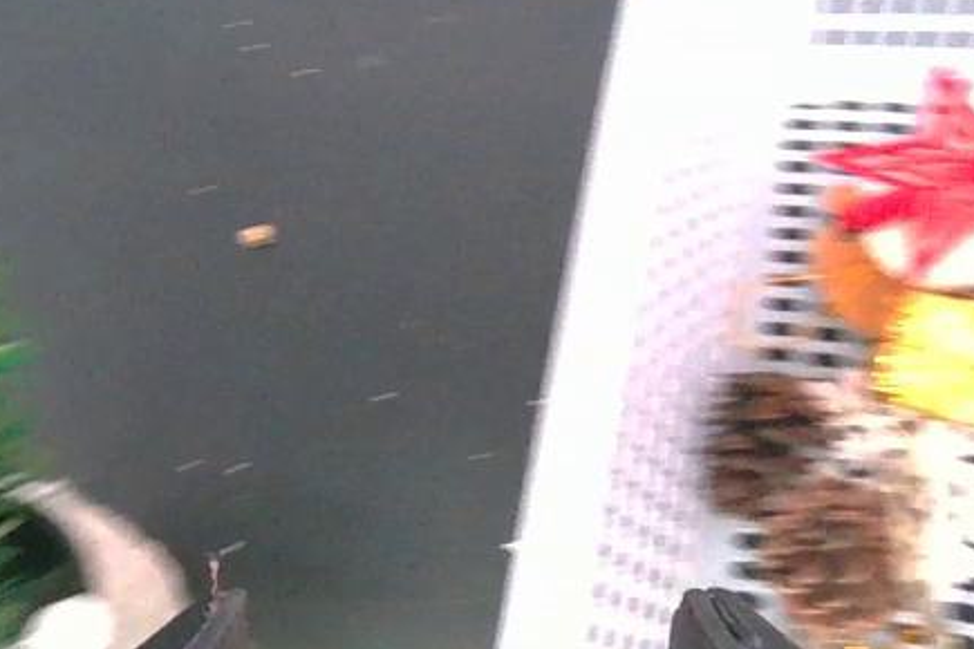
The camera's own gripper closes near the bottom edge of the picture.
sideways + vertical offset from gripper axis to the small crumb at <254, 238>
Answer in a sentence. It's 3.6 inches left and 2.5 inches down in the gripper's frame.
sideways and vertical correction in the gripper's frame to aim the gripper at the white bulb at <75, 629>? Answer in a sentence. The alignment correction needed for the white bulb at <75, 629> in the gripper's frame is 3.8 inches left and 3.6 inches down.
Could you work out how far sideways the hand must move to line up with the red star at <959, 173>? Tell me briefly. Approximately 6.5 inches right.
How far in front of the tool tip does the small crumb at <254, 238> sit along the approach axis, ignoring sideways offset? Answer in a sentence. I'd say 11.8 inches.
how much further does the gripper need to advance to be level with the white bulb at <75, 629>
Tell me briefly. Looks like 3.6 inches.
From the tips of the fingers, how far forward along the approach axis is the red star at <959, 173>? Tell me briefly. 8.4 inches more.
